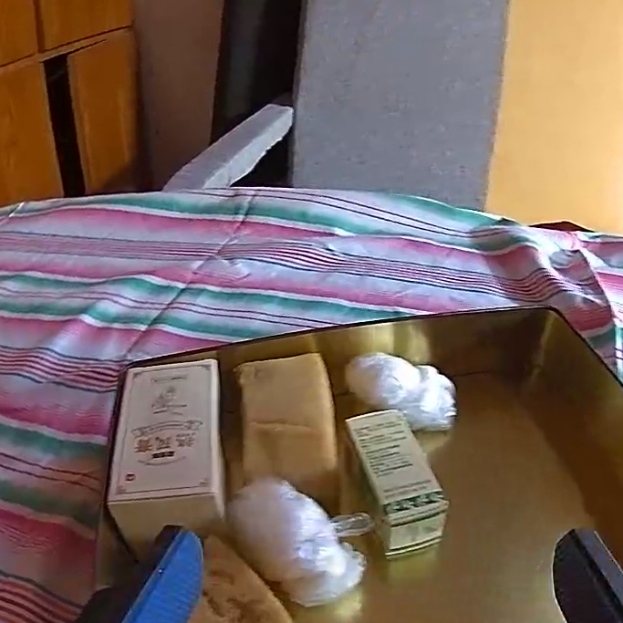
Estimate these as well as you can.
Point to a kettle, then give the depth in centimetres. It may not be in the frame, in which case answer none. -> none
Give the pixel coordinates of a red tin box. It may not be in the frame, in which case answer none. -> none
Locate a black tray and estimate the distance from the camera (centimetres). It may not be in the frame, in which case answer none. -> none
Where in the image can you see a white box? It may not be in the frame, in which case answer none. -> (166, 451)
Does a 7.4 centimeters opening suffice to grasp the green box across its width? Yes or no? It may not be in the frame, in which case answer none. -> yes
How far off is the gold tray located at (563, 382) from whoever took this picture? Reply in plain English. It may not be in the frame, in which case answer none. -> It's 35.1 centimeters away.
